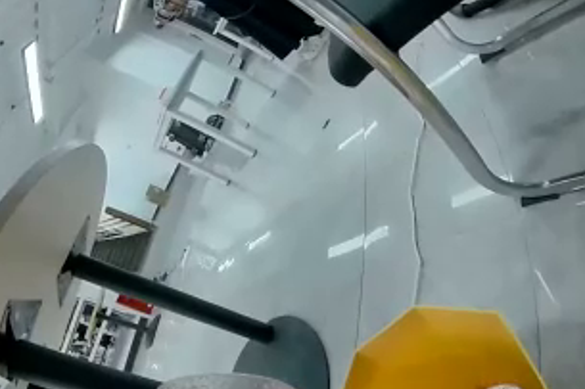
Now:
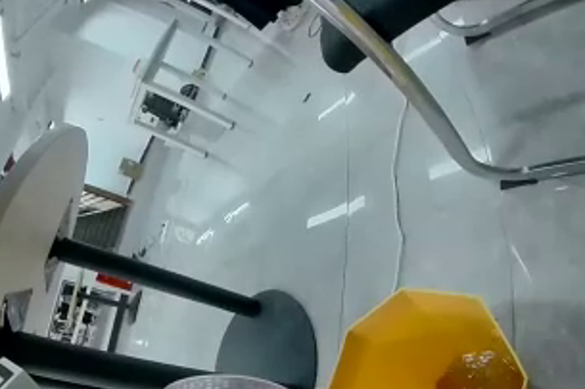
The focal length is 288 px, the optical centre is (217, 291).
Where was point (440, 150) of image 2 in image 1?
[457, 168]
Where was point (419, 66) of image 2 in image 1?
[435, 85]
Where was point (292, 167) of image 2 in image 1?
[311, 193]
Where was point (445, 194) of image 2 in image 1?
[466, 218]
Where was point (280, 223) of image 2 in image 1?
[300, 251]
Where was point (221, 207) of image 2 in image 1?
[243, 236]
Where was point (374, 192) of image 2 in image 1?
[394, 218]
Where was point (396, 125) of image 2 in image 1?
[413, 147]
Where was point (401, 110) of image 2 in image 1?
[419, 131]
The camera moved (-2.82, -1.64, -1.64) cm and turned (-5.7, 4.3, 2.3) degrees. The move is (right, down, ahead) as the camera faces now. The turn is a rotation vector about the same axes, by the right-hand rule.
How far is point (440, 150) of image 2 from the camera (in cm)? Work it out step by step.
Same point in image 1: (457, 168)
Lens distortion: too large to triangulate
Estimated depth ≈ 55.1 cm
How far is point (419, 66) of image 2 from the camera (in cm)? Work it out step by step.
Same point in image 1: (435, 85)
Lens distortion: too large to triangulate
Estimated depth ≈ 62.4 cm
